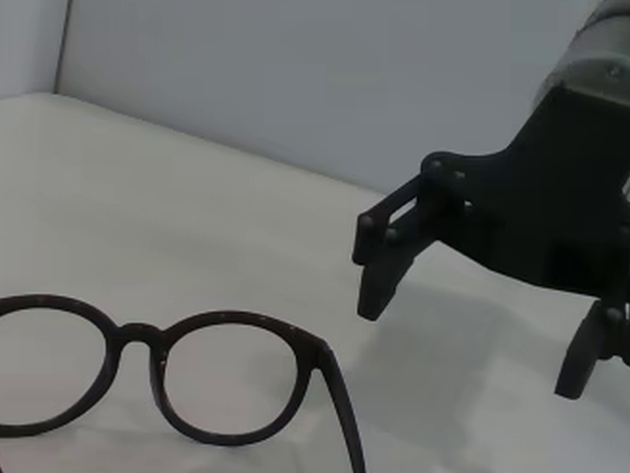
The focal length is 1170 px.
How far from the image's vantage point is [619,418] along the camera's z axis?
587 millimetres

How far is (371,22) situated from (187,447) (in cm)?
50.6

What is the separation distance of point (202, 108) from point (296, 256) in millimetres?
263

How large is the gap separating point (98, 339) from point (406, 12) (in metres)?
0.441

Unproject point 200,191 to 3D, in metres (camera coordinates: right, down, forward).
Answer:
(-0.078, -0.031, 0.799)

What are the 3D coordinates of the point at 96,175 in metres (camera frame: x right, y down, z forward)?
(-0.145, -0.040, 0.773)

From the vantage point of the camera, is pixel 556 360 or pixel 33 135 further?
pixel 33 135

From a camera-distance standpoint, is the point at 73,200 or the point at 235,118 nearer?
the point at 73,200

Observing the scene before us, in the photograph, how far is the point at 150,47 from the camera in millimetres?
935

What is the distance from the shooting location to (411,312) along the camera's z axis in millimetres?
665

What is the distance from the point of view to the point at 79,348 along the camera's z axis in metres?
0.508

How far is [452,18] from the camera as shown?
866 millimetres

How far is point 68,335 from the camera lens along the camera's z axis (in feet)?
1.699

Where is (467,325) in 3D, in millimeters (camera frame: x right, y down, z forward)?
(86, 51, 667)

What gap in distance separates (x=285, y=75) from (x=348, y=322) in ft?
1.105

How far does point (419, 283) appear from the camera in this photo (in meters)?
0.720

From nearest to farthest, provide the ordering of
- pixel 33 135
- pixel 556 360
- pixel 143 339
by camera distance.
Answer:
pixel 143 339 → pixel 556 360 → pixel 33 135

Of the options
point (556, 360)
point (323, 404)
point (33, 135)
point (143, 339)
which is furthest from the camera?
point (33, 135)

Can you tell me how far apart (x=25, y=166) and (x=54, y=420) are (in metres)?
0.351

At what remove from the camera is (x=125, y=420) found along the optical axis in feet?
1.496

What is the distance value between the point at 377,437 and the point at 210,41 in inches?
19.62

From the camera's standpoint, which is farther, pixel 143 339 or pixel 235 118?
pixel 235 118

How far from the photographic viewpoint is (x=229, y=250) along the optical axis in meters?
0.691
